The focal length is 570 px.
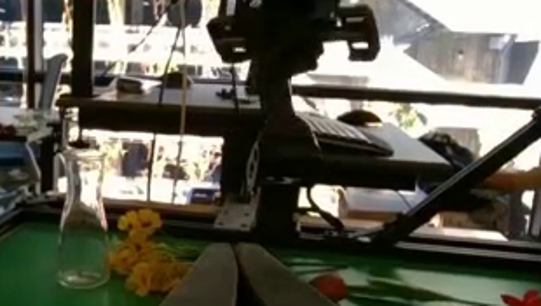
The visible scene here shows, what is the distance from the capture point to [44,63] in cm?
321.6

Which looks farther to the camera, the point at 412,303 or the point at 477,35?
the point at 477,35

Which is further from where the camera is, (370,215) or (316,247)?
(370,215)

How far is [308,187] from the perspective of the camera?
77.2cm

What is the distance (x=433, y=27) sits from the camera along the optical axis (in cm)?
336.1

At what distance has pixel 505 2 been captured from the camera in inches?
131.24

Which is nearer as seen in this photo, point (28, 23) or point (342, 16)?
point (342, 16)

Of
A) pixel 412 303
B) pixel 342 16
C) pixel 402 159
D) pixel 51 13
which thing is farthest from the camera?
pixel 51 13

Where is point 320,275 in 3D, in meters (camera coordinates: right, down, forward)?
(0.055, 0.143, 0.669)

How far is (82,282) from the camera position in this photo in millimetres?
575

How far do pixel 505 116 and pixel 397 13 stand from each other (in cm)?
86.6

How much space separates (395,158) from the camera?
1112 mm

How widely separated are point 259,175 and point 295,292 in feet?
2.220

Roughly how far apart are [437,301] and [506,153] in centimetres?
21.5

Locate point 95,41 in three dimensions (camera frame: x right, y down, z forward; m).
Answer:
(-0.365, -0.231, 1.138)

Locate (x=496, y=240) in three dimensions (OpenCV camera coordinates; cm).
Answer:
(30.2, 12.0, 81.9)

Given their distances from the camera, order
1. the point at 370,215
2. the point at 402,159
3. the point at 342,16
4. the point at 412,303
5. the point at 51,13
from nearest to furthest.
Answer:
the point at 342,16, the point at 412,303, the point at 370,215, the point at 402,159, the point at 51,13

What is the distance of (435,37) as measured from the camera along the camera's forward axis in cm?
337.5

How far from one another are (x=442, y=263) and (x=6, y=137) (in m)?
1.601

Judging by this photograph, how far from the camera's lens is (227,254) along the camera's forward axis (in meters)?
0.096

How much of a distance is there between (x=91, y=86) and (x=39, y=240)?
524 mm

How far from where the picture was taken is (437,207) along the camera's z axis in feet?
2.458

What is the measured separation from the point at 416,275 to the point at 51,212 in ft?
1.617
